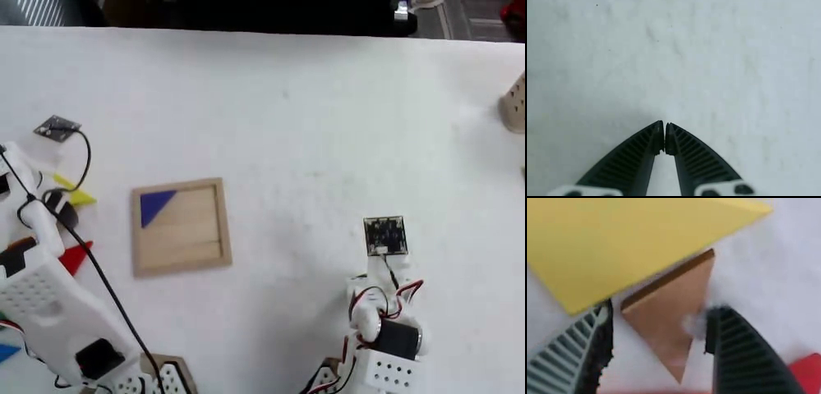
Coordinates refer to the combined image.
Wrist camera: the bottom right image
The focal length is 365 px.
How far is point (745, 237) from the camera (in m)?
0.112
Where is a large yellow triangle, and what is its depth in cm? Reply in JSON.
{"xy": [584, 229], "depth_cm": 11.0}
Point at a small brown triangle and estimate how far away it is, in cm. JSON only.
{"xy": [669, 311], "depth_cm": 12.2}
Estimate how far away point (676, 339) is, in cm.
12.7
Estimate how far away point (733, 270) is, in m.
0.117
